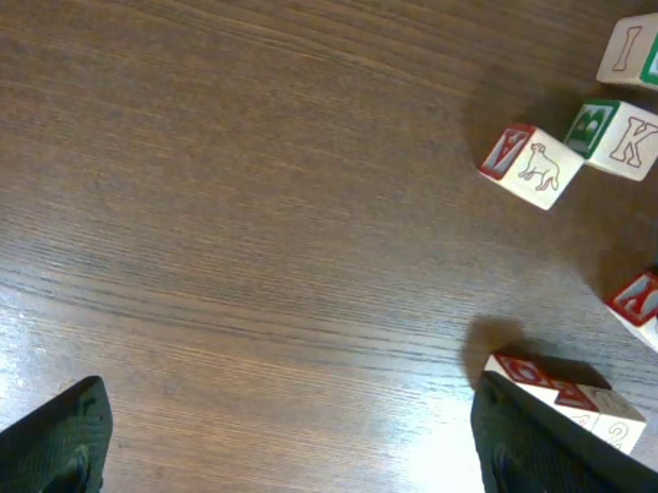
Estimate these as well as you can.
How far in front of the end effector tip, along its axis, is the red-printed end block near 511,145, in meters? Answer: Roughly 0.157 m
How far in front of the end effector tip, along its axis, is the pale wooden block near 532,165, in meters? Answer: Roughly 0.143 m
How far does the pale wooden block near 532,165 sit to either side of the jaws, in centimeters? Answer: 11.3 cm right
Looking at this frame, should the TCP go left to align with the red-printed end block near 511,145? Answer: No
